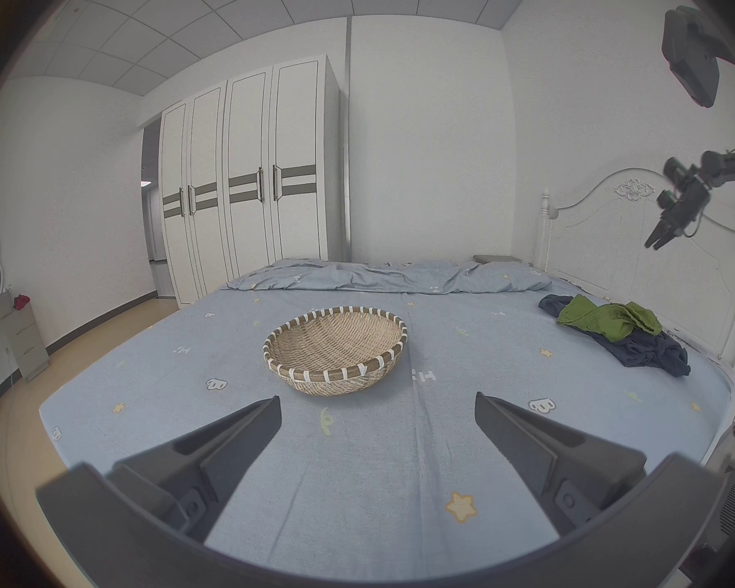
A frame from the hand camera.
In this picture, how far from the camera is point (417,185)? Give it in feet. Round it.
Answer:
approx. 6 ft
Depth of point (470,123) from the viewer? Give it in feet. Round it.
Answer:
approx. 5 ft
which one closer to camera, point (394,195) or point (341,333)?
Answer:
point (341,333)
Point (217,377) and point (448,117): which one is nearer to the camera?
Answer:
point (217,377)
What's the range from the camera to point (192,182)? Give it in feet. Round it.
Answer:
approx. 4 ft
